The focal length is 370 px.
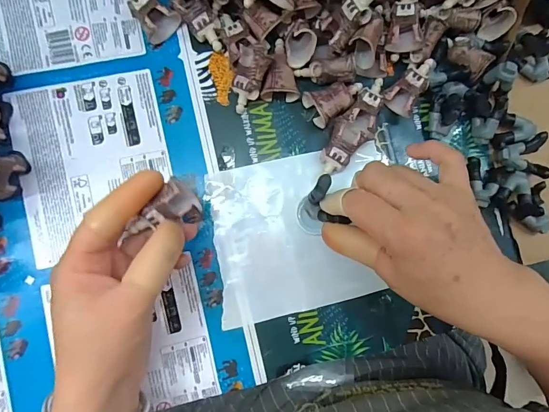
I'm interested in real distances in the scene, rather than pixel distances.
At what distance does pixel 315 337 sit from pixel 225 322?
7.2cm

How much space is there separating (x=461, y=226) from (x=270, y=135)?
16.2cm

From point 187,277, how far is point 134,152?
0.347 ft

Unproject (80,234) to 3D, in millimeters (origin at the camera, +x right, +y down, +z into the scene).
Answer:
(-116, 17, 233)

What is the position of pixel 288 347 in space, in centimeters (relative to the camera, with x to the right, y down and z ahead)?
(1.1, 11.2, 29.0)

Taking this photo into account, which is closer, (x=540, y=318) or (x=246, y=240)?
(x=540, y=318)

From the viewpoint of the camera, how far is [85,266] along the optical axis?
0.758 feet

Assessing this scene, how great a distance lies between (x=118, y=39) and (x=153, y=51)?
0.029 m

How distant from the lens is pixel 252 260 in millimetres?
295

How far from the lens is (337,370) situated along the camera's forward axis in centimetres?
31.7

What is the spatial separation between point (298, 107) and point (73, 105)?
174 mm

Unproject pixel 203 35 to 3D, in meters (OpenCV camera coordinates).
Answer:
(-0.055, -0.134, 0.294)

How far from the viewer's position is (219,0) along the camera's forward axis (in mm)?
294

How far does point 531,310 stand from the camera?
20.5 centimetres

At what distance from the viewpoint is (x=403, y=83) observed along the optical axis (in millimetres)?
288

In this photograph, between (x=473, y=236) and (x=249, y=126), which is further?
(x=249, y=126)

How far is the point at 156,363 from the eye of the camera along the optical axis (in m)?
0.285

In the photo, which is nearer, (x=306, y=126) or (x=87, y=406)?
(x=87, y=406)

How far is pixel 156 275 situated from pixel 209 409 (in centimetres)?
17.9

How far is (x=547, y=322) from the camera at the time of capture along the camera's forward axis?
205mm

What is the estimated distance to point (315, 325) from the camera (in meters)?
0.293
